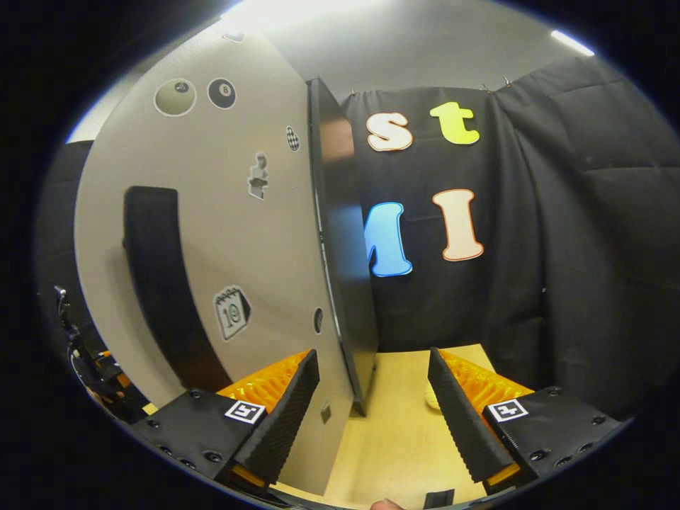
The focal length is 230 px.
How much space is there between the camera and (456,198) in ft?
2.494

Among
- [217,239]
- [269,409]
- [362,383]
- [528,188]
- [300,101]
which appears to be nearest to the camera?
[269,409]

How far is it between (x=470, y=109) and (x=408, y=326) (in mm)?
1159

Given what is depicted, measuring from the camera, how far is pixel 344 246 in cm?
44.2

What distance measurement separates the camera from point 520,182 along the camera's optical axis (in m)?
0.629

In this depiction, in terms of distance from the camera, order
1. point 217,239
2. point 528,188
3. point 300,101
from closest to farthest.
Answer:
point 217,239 → point 300,101 → point 528,188

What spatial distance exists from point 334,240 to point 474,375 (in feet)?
1.068

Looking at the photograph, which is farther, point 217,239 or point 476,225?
point 476,225

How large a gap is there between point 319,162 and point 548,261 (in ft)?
2.605

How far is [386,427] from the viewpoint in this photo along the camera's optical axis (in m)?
0.404

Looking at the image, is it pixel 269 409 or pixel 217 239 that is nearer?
pixel 269 409

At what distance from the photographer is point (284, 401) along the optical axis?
0.075 meters

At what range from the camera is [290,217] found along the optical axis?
0.275 m

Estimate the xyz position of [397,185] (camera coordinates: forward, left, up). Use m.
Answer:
(0.811, -0.215, 0.307)

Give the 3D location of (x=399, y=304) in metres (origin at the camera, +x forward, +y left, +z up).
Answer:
(0.842, -0.231, -0.223)

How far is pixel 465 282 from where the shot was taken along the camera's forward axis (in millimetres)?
771

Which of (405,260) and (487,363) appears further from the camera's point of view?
(405,260)

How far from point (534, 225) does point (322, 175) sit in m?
0.781

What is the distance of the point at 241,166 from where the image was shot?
0.584 ft

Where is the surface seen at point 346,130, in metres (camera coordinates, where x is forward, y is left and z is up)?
(0.555, -0.004, 0.400)

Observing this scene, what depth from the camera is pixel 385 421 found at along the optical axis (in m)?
0.431

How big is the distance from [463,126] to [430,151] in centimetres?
23.7

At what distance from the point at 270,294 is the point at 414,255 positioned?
27.41 inches
